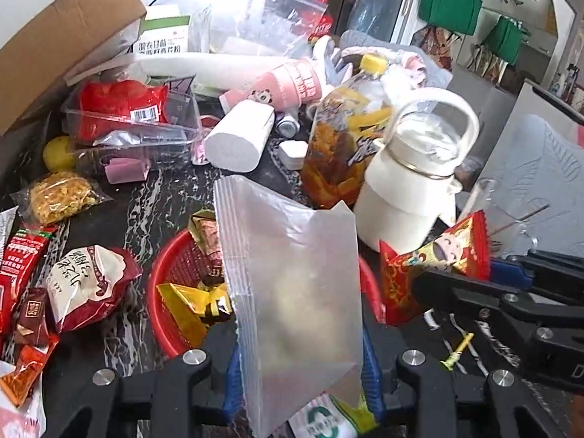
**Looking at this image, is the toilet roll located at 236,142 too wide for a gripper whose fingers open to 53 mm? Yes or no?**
Yes.

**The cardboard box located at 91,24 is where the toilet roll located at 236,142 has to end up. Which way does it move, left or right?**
Left.

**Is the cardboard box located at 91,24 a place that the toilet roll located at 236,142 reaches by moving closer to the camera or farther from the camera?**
Closer.

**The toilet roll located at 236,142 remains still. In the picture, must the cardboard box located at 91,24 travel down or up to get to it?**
Down.

